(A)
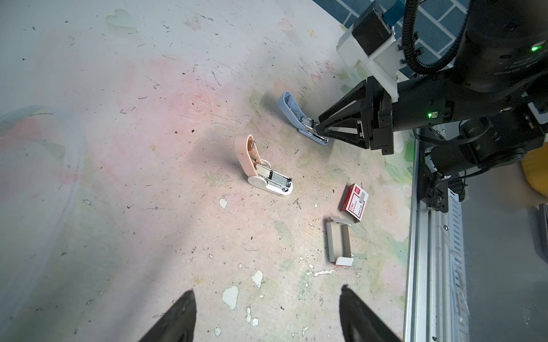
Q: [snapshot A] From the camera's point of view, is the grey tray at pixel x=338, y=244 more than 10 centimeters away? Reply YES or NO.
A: YES
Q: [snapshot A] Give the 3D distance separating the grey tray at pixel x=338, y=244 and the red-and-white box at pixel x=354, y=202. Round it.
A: 7 centimeters
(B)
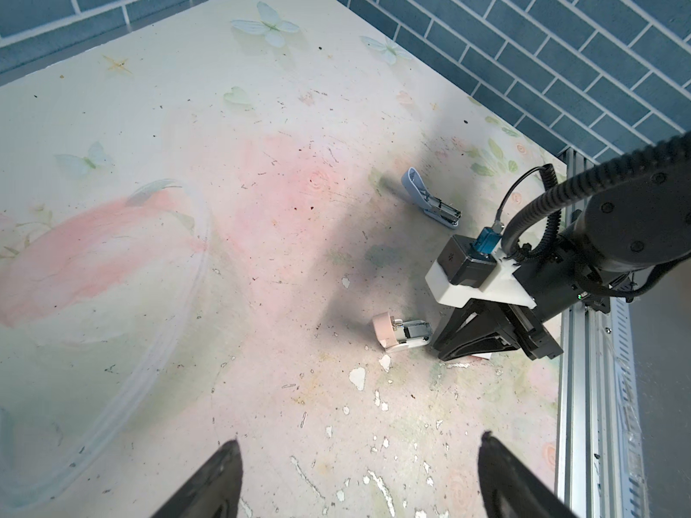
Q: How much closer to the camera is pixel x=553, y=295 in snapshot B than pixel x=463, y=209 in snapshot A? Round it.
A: 17 centimeters
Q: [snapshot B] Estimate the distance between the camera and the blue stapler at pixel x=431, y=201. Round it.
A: 42 centimeters
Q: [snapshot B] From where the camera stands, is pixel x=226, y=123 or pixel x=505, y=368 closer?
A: Pixel x=505, y=368
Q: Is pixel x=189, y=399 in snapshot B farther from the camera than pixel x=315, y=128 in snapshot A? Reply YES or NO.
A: NO
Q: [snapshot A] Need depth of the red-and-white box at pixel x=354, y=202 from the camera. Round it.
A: 30 centimeters
